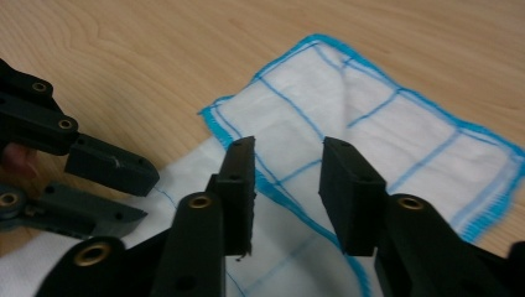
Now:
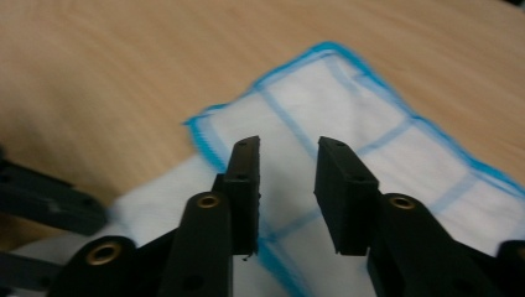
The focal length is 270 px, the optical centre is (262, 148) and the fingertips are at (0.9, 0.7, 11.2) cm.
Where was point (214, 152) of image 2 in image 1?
[226, 132]
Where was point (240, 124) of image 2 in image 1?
[246, 109]
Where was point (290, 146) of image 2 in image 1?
[289, 123]
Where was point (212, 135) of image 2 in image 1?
[222, 120]
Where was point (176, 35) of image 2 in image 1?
[186, 46]
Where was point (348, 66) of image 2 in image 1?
[335, 52]
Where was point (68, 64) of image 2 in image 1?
[101, 80]
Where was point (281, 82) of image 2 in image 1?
[277, 70]
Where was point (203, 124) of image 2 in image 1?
[215, 112]
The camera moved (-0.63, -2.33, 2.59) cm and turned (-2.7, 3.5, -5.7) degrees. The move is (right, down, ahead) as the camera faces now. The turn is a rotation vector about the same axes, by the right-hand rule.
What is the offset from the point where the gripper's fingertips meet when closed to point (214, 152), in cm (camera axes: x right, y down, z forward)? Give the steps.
In image 1: (226, 132)
Lens distortion: small
Corrected for the turn = (226, 132) rotated by (2.7, -3.5, 5.7) degrees = (211, 115)
Parallax in y = 115 - 152 = -37 px
Pixels from centre = 115 - 148 = -33 px
Depth = (focal length · move down - pixels from centre · move ahead) / parallax = (270 · (-2.33) - (-33) · 2.59) / (-37) = (-629.1 - (-85.47)) / (-37) = -543.63 / (-37) = 14.7 cm
Right of the camera = (x - centre x) · depth / focal length = (214 - 262) · 14.7 / 270 = -2.6 cm
Down from the camera = (y - centre y) · depth / focal length = (152 - 148) · 14.7 / 270 = 0.2 cm
From the fingertips = (right, down, depth) - fingertips = (-2.6, 0.2, 14.7) - (0.9, 0.7, 11.2) = (-3.5, -0.5, 3.5) cm
If I closed now, would that point be between the fingertips? no
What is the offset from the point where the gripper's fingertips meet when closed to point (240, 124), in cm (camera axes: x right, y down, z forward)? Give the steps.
In image 1: (246, 109)
Lens distortion: small
Corrected for the turn = (246, 109) rotated by (2.7, -3.5, 5.7) degrees = (234, 93)
Parallax in y = 93 - 124 = -31 px
Pixels from centre = 93 - 148 = -55 px
Depth = (focal length · move down - pixels from centre · move ahead) / parallax = (270 · (-2.33) - (-55) · 2.59) / (-31) = (-629.1 - (-142.45)) / (-31) = -486.65 / (-31) = 15.7 cm
Right of the camera = (x - centre x) · depth / focal length = (240 - 262) · 15.7 / 270 = -1.3 cm
Down from the camera = (y - centre y) · depth / focal length = (124 - 148) · 15.7 / 270 = -1.4 cm
From the fingertips = (right, down, depth) - fingertips = (-1.3, -1.4, 15.7) - (0.9, 0.7, 11.2) = (-2.2, -2.1, 4.5) cm
If I closed now, would that point be between the fingertips? no
